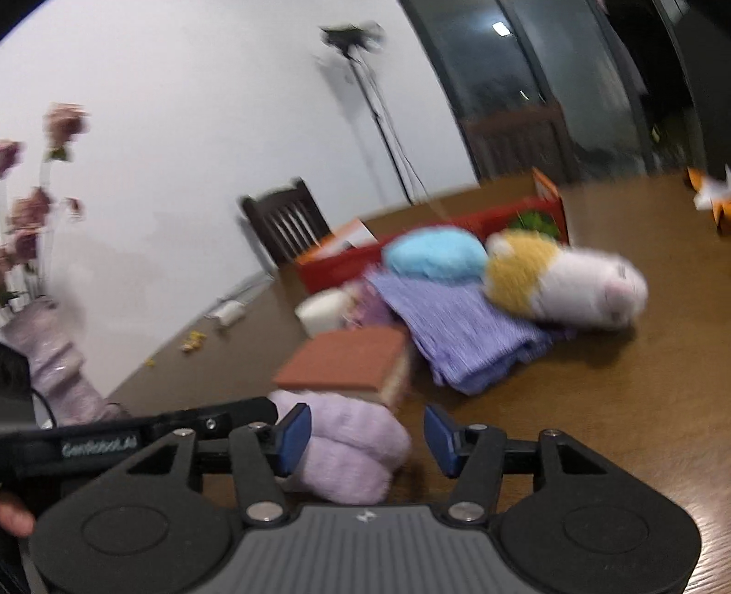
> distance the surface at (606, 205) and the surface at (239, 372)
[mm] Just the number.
571
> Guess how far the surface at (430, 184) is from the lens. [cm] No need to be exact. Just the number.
194
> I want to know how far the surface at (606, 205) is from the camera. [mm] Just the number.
420
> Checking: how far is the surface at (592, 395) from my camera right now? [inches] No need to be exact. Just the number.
6
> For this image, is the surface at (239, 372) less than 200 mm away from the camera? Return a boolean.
false
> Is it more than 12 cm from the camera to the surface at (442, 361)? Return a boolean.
true
